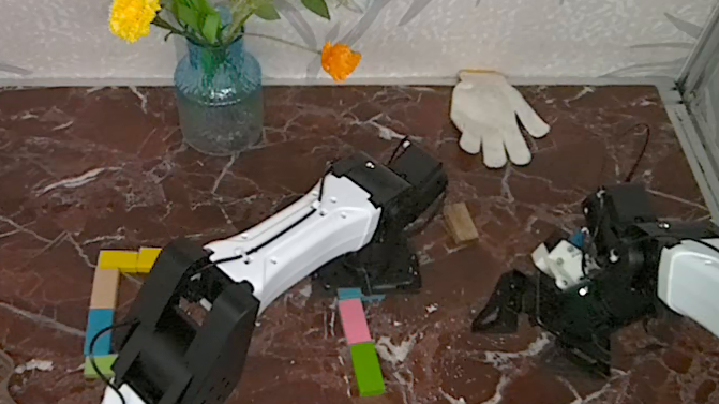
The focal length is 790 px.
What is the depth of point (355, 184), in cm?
74.6
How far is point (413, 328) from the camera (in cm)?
97.5
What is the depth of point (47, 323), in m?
0.978
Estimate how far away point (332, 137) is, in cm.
116.8
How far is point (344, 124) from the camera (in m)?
1.188
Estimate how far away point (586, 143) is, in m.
1.170
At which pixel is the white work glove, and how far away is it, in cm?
(490, 118), 118.6 cm
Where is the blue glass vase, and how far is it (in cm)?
(222, 77), 111.0 cm
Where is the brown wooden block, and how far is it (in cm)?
(462, 228), 105.2 cm
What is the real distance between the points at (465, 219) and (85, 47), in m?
0.628
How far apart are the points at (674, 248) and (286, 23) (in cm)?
68.5
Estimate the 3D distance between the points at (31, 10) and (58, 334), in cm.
48.8
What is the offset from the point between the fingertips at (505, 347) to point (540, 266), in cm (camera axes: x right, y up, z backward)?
4.0, 9.2, 0.1
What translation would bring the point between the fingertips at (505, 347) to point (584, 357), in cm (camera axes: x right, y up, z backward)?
5.8, 1.0, 8.1
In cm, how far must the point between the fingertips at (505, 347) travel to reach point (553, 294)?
10.4
